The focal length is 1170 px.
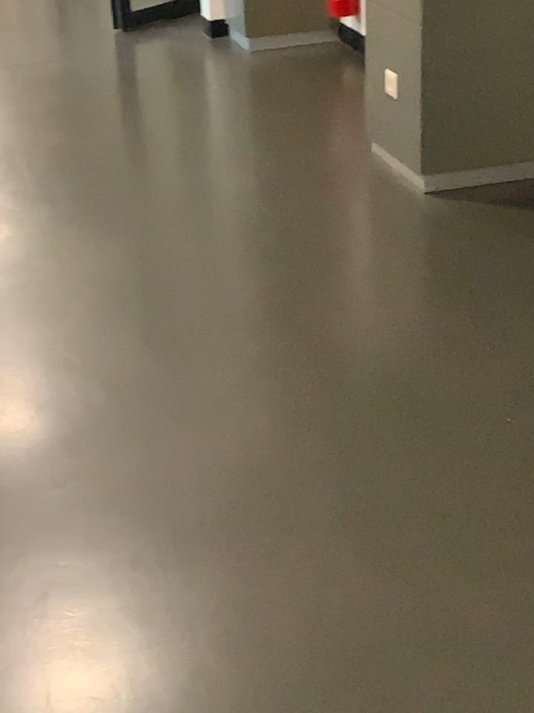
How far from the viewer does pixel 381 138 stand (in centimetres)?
411

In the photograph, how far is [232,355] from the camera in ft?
10.0

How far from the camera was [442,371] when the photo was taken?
2938 millimetres

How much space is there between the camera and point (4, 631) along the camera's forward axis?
2193 mm

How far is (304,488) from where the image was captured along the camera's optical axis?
2.55 meters

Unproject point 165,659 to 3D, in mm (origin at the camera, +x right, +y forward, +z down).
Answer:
(-179, 2116, 529)

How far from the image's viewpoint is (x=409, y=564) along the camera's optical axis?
2.31 m

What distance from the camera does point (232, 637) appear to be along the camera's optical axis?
7.08 ft

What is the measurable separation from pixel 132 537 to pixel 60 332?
96 centimetres

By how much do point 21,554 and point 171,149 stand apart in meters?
2.41

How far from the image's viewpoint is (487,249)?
3.55 metres

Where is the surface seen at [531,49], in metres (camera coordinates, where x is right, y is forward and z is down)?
(0.87, 3.80, -1.00)

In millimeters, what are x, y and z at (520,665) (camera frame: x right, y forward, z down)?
(428, 2062, 519)

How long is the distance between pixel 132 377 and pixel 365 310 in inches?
27.0

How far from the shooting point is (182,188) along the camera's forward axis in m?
4.12
